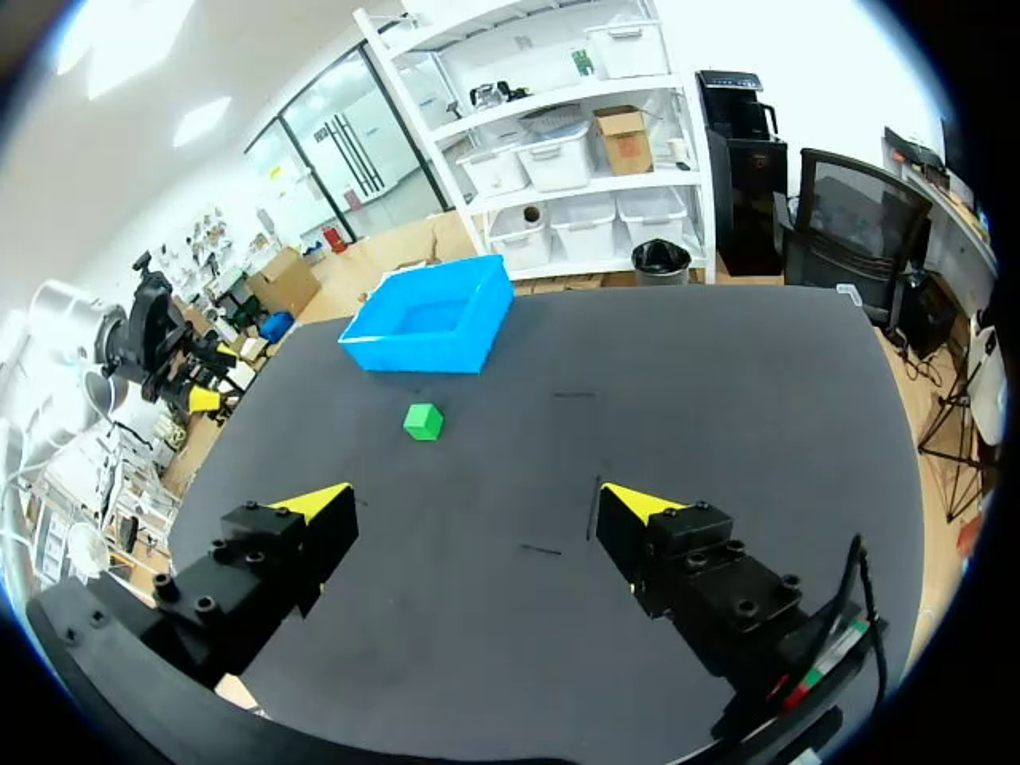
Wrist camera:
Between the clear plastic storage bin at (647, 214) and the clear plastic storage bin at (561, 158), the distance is 0.499 m.
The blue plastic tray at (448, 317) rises 0.068 m from the table.
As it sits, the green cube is 0.026 m tall.
